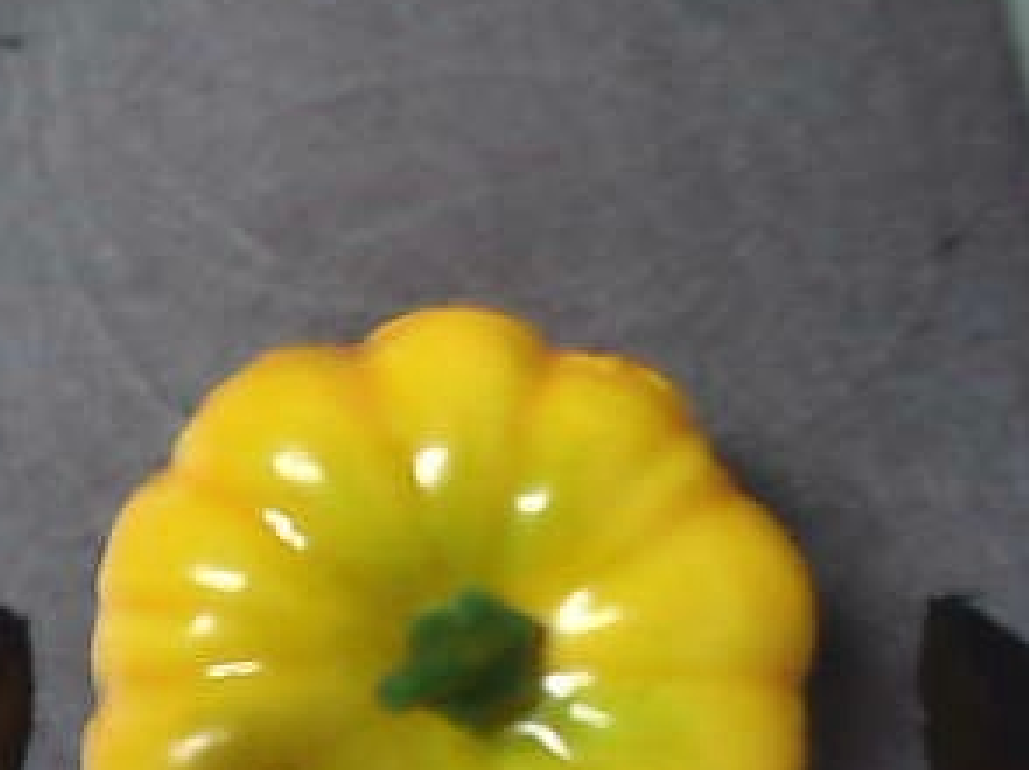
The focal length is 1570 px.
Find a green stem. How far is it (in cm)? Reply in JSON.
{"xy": [474, 649], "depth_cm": 15.3}
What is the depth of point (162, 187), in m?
0.23
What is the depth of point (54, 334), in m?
0.22
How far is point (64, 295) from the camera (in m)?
0.22
